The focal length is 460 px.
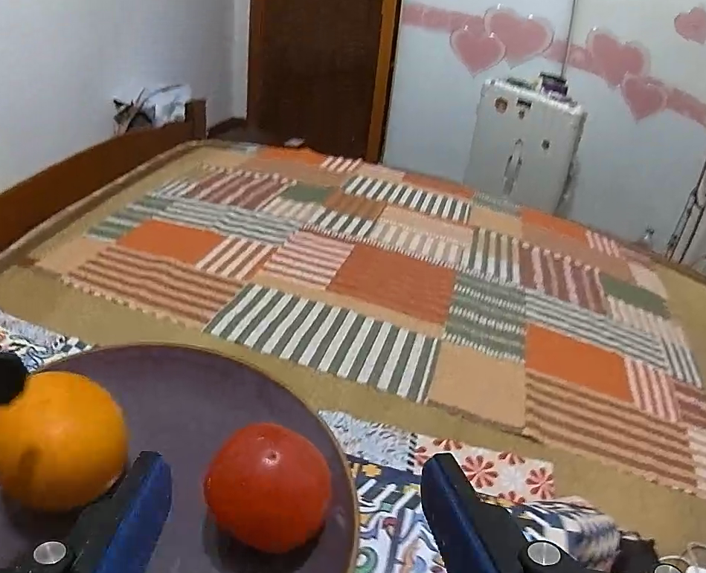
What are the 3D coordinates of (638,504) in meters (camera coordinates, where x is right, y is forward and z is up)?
(0.345, 0.417, -0.235)

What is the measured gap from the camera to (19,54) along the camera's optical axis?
108.4cm

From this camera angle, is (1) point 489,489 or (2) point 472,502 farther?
(1) point 489,489

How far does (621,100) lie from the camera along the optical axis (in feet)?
5.129

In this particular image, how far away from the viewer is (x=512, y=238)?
37.33 inches

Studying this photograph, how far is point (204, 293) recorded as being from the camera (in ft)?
2.087

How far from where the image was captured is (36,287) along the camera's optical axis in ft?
1.965

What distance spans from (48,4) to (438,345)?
65.00 inches

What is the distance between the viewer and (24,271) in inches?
25.02

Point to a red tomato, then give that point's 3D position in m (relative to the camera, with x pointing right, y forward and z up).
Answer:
[268, 487], at (-0.028, 0.143, -0.068)

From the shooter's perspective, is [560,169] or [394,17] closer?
[560,169]

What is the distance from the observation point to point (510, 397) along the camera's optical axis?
21.23 inches

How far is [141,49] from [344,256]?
5.448ft

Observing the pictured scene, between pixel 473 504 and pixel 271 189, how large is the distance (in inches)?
37.61

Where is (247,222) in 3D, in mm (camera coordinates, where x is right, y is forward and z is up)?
(-194, 841, 122)

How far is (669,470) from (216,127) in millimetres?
2677

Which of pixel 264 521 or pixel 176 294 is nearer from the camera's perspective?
pixel 264 521

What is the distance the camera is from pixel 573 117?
52.95 inches
